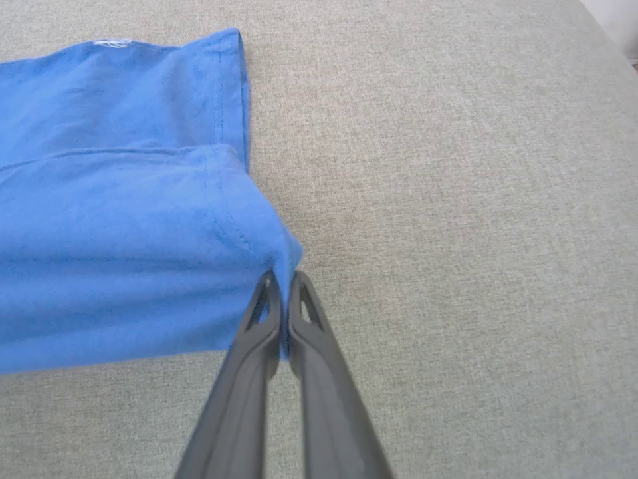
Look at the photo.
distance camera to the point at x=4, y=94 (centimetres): 19
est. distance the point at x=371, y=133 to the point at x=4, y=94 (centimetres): 24
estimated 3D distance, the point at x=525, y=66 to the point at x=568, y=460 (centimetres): 25
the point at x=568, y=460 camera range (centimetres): 17
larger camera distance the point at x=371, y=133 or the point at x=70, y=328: point at x=371, y=133
